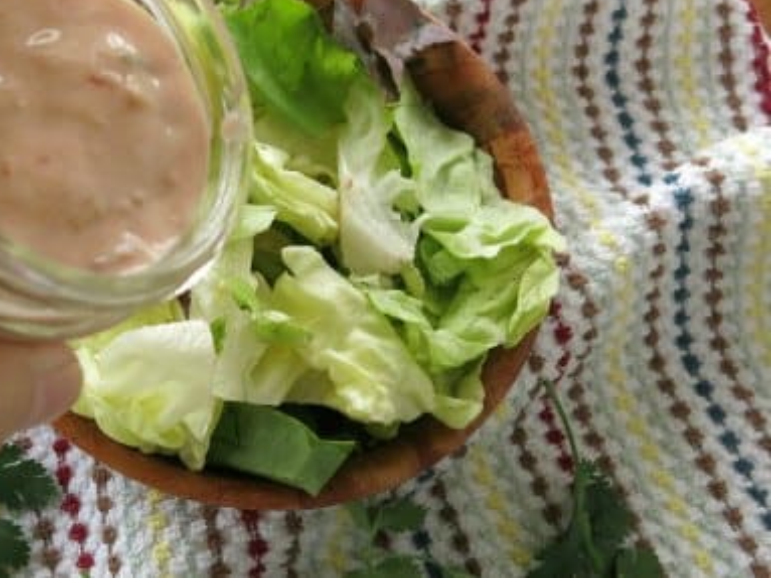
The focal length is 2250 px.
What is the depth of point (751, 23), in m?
0.65
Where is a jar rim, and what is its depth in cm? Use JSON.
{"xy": [172, 15], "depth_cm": 44.6}
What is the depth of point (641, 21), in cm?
64.2
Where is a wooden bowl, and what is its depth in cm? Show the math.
Pixel: (502, 367)
Edges: (272, 508), (453, 41)
Size in the image = √((453 − 272)² + (508 − 41)²) = 501 px
True size ≈ 12.4 cm
Depth = focal length × true size / size in the image = 2250 × 12.4 / 501 = 55.7 cm
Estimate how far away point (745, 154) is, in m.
0.62
